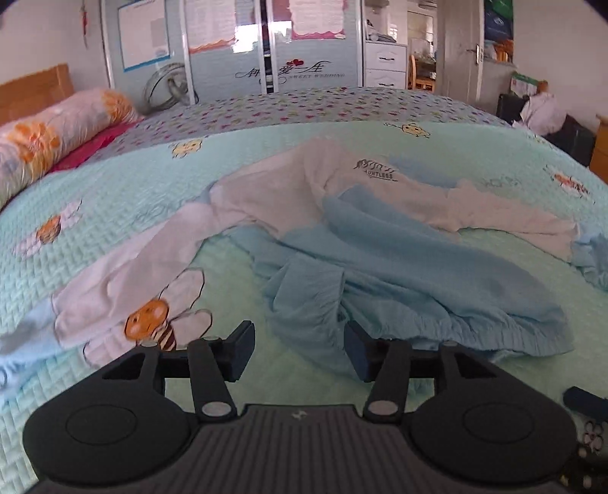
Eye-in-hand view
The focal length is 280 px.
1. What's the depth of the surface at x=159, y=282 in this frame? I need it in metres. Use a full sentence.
The surface at x=159, y=282 has a depth from the camera of 0.267 metres.
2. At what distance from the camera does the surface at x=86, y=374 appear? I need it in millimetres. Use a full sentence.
The distance from the camera to the surface at x=86, y=374 is 183 millimetres.
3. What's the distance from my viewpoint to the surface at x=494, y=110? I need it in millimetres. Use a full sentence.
Seen from the camera, the surface at x=494, y=110 lies at a depth of 1800 millimetres.
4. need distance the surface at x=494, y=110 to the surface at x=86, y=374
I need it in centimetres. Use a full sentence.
From the surface at x=494, y=110 to the surface at x=86, y=374 it is 288.2 centimetres.
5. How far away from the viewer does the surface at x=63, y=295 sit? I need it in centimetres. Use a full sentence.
In camera coordinates, the surface at x=63, y=295 has a depth of 24.9 centimetres.
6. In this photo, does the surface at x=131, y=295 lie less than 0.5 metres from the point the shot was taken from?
Yes
